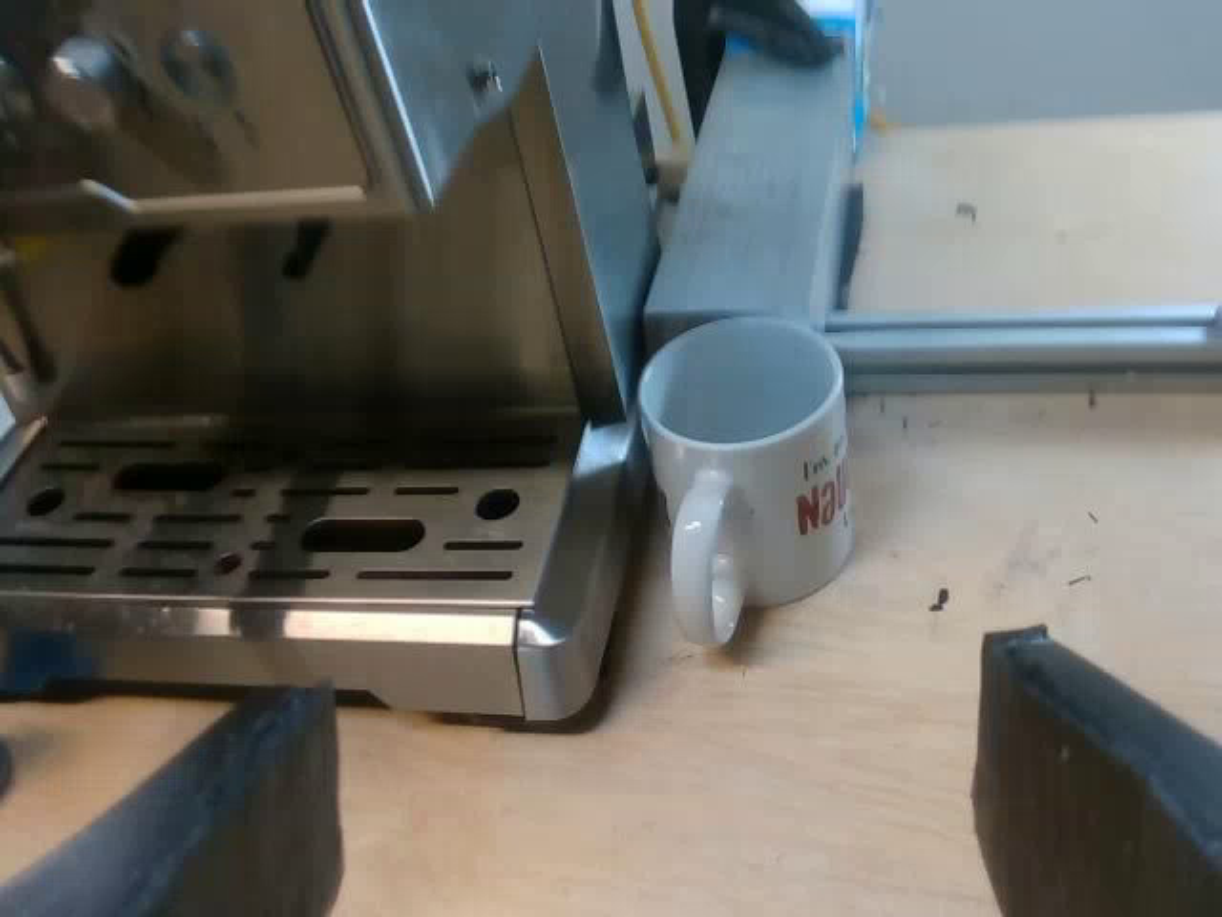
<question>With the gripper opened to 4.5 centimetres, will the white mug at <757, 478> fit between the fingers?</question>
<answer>no</answer>
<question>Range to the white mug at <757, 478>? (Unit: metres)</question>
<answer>The camera is 0.440 metres from the white mug at <757, 478>.</answer>
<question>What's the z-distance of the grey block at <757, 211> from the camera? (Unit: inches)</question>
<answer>Somewhere near 22.9 inches.</answer>
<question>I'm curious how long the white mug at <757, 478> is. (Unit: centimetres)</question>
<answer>12.1 centimetres.</answer>
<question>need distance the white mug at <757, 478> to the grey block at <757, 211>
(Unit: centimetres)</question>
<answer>Close to 19.4 centimetres.</answer>
